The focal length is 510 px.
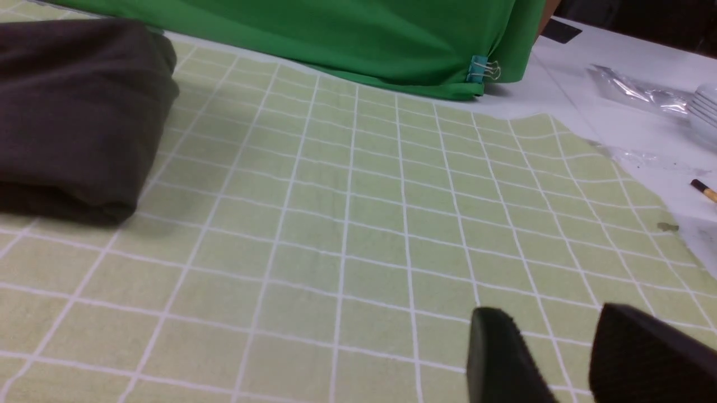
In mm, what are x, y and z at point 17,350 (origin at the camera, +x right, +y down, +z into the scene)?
(-170, 67, 246)

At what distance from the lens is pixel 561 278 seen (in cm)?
39.7

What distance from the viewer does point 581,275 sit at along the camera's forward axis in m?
0.408

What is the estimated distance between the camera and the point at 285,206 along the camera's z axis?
388mm

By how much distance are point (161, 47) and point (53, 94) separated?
3.99 inches

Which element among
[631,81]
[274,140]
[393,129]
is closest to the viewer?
[274,140]

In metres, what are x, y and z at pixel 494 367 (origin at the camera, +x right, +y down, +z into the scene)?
(0.021, 0.027, 0.086)

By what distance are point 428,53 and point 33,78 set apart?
0.409m

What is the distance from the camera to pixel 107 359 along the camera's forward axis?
0.254 metres

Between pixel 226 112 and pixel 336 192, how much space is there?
0.147 meters

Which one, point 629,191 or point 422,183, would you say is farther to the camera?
point 629,191

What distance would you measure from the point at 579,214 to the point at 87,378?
0.420 metres

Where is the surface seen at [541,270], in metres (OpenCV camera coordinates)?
(0.135, 0.047, 0.399)

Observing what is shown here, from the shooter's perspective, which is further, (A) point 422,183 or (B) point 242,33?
(B) point 242,33

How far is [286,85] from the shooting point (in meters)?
0.562

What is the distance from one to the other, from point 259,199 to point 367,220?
85 millimetres

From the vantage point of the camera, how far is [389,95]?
0.608 m

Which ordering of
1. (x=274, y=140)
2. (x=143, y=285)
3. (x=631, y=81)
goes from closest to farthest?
(x=143, y=285)
(x=274, y=140)
(x=631, y=81)

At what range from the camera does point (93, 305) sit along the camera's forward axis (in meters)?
0.277

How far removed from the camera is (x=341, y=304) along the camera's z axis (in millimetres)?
322

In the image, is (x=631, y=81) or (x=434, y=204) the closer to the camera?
(x=434, y=204)

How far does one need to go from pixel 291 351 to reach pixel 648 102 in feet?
2.477

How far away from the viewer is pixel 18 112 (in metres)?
0.320
